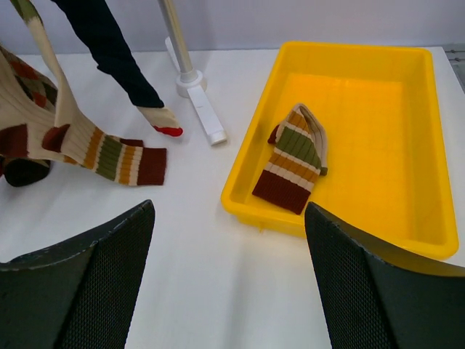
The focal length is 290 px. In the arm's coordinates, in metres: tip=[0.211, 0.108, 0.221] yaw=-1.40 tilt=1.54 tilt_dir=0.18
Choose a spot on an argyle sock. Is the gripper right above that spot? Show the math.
Argyle sock: pixel (296, 163)
Going straight down, the gripper lands at: (258, 307)
Error right in the picture ≈ 0.061 m
Error up in the picture ≈ 0.173 m
Picture right, in the arm's axes = (cos(yaw), sin(yaw)) = (cos(-1.40), sin(-1.40)) = (0.170, -0.985)
Picture up, in the arm's axes = (-sin(yaw), cos(yaw)) = (0.985, 0.170)
Move = error right × picture right + error up × picture up = 0.061 × (0.170, -0.985) + 0.173 × (0.985, 0.170) = (0.181, -0.031) m
New position = tip + move = (0.211, 0.108) + (0.181, -0.031) = (0.392, 0.077) m
Length of the move = √(0.181² + (-0.031)²) = 0.184 m
Lined up (within 0.02 m)? 0.184 ≥ 0.02, so no
